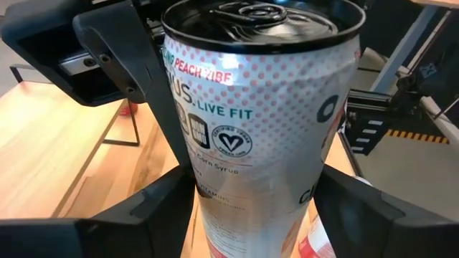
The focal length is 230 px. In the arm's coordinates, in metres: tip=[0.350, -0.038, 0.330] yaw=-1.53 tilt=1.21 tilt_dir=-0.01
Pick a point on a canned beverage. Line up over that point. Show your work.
Canned beverage: at (262, 56)
Going straight down, the gripper lands at: (252, 171)
Gap right in the image ~ -0.011 m, after correcting for the viewing angle (in raw pixels, the point is right of the landing spot)
Gap up in the image ~ -0.023 m, after correcting for the viewing angle (in raw pixels, the point is above the landing spot)
Image right, in the arm's axes = (cos(yaw), sin(yaw)) = (cos(-1.53), sin(-1.53)) = (0.041, -0.999)
Image up, in the arm's axes = (-sin(yaw), cos(yaw)) = (0.999, 0.041)
Move = gap right * image right + gap up * image up = -0.011 * (0.041, -0.999) + (-0.023) * (0.999, 0.041) = (-0.023, 0.010) m
New position = tip + move = (0.350, -0.038) + (-0.023, 0.010) = (0.327, -0.028) m
Length of the move = sqrt((-0.023)**2 + 0.010**2) = 0.025 m
Lined up before moving (within 0.02 m)? 0.025 >= 0.02, so no
